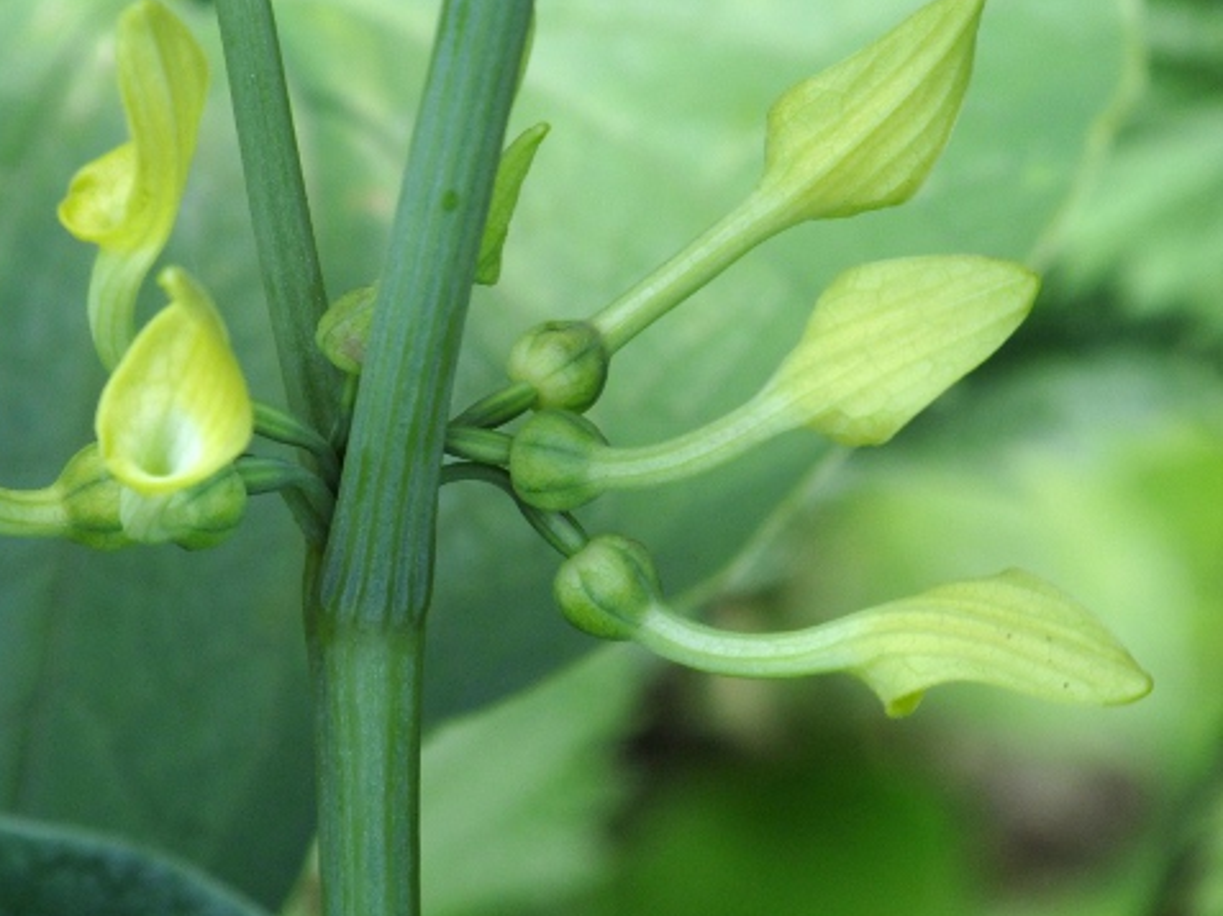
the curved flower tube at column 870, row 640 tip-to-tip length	0.029 m
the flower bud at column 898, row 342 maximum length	0.013 m
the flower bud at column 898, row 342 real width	0.007 m
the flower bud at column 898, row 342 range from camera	0.133 m
